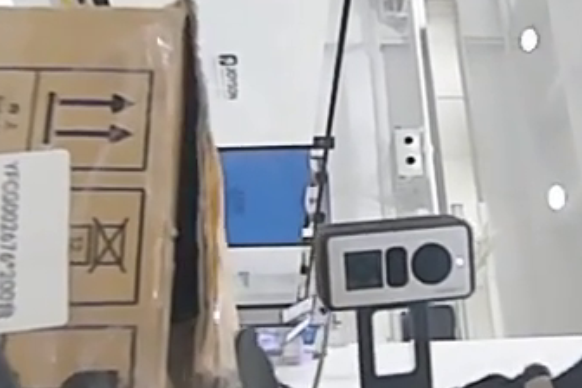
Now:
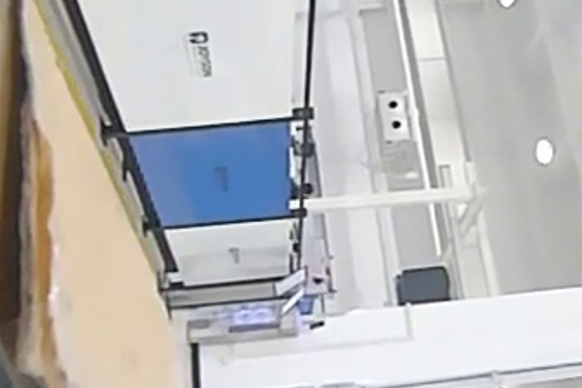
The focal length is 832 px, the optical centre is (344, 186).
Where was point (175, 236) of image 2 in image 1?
hidden
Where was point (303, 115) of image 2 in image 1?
[324, 144]
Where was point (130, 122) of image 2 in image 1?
hidden
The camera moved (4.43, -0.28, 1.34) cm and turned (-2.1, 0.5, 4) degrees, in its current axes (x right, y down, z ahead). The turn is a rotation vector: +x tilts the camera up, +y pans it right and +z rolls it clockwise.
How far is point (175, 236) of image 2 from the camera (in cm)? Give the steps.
In image 1: hidden, so can't triangulate
Estimated depth: about 529.6 cm
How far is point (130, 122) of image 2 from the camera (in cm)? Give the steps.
In image 1: hidden, so can't triangulate
Estimated depth: about 417.8 cm
